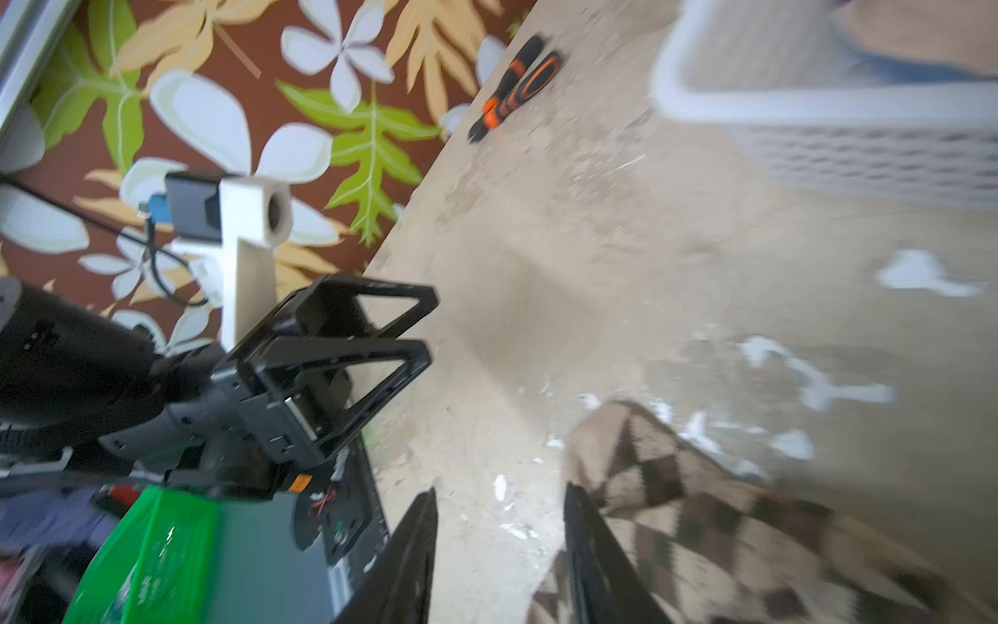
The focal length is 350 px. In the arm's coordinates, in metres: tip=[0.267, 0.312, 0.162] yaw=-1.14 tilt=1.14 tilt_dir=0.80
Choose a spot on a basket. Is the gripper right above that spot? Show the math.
Basket: at (757, 68)
Where the gripper would land: (639, 525)
Gap right in the image ≈ 0.119 m
Gap up in the image ≈ 0.214 m
Image right, in the arm's axes = (cos(yaw), sin(yaw)) = (cos(-1.14), sin(-1.14)) = (0.418, -0.909)
Image up, in the arm's axes = (-sin(yaw), cos(yaw)) = (0.909, 0.418)
Move = gap right × image right + gap up × image up = 0.119 × (0.418, -0.909) + 0.214 × (0.909, 0.418) = (0.244, -0.019) m
Target = tip + move = (0.267, 0.312) + (0.244, -0.019) = (0.511, 0.293) m
Length of the move = √(0.244² + (-0.019)²) = 0.245 m
Lined up (within 0.02 m)? 0.245 ≥ 0.02, so no
